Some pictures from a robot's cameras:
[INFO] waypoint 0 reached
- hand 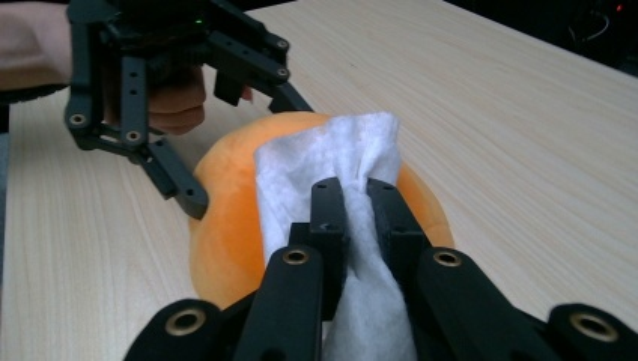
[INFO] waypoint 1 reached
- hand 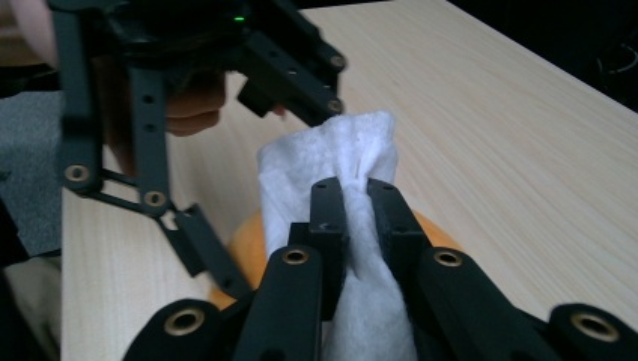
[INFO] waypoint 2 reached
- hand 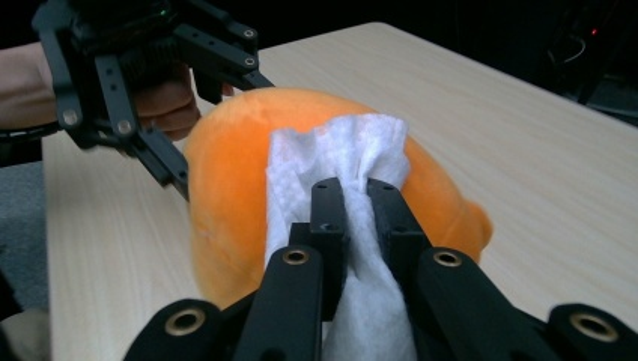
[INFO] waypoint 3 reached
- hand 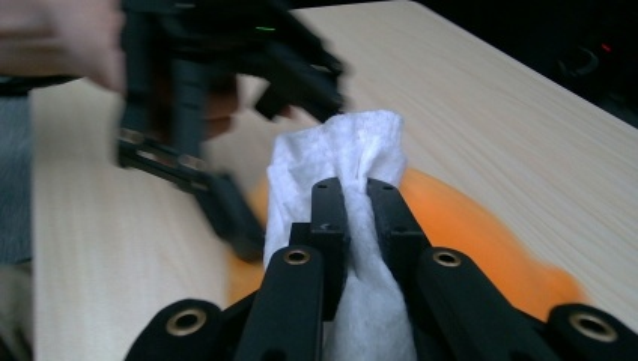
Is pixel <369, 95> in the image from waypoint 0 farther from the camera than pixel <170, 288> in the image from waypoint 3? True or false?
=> true
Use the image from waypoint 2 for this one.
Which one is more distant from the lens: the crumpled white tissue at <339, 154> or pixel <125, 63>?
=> pixel <125, 63>
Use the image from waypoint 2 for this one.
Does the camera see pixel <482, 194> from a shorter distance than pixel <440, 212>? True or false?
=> false
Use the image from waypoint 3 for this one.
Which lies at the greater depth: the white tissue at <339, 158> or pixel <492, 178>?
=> pixel <492, 178>
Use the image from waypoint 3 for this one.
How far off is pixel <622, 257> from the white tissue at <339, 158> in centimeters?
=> 27.8 cm
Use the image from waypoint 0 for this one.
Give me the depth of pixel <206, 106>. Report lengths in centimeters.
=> 32.9 cm
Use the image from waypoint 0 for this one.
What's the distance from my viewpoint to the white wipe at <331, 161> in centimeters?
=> 11.4 cm
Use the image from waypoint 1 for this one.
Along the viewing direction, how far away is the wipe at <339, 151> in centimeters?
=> 12.0 cm
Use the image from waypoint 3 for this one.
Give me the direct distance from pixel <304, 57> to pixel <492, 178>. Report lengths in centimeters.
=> 22.4 cm
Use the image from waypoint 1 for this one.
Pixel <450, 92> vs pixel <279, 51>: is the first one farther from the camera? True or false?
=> true
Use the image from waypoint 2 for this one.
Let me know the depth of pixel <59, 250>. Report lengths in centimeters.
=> 27.4 cm
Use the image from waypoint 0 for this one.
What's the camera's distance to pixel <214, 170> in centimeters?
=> 13.2 cm
